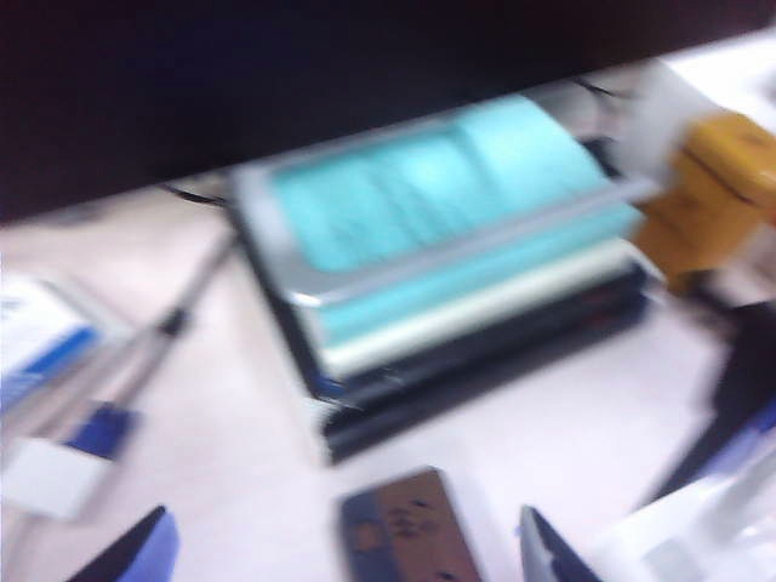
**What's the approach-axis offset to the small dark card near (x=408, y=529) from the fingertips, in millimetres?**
Approx. 154 millimetres

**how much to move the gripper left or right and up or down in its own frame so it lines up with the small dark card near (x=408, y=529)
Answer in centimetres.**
1.3 centimetres right, then 20.2 centimetres down

